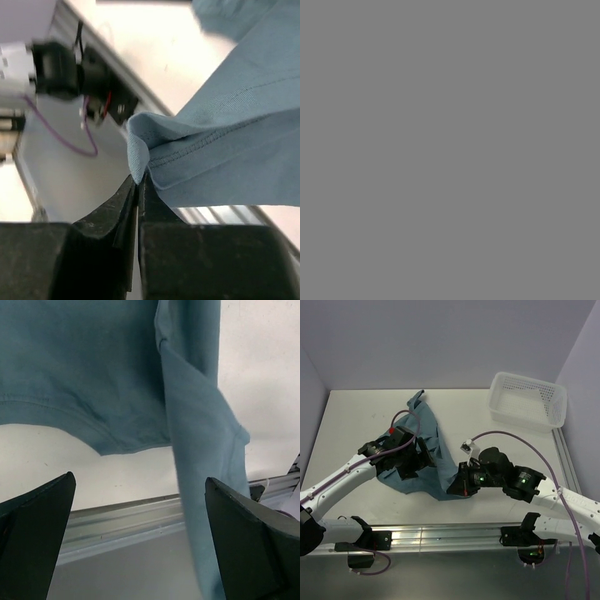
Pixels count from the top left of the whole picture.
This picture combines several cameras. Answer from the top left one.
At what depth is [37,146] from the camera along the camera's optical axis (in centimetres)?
77.3

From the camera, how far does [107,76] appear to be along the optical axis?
1.513 ft

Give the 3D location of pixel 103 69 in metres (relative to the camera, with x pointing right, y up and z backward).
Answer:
(-0.087, 0.151, -0.459)

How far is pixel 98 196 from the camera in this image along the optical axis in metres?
0.546

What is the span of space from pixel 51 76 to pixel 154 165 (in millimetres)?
289

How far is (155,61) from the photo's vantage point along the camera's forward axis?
1.319ft

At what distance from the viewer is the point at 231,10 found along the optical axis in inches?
12.10

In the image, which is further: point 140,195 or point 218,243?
point 140,195

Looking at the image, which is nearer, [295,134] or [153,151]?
[153,151]

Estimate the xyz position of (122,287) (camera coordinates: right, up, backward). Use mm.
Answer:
(-8, -42, -74)

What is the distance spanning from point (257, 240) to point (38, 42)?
1.388ft

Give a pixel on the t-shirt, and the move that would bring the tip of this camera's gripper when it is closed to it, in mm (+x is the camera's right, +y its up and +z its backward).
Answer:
(256, 125), offset (104, 40, -75)

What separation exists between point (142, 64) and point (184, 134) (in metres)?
0.302

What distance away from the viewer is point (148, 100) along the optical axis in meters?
0.419

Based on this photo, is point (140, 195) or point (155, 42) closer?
point (140, 195)

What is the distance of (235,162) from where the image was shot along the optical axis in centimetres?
23.2

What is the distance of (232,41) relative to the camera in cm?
31.0

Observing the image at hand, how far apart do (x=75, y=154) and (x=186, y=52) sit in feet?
1.224
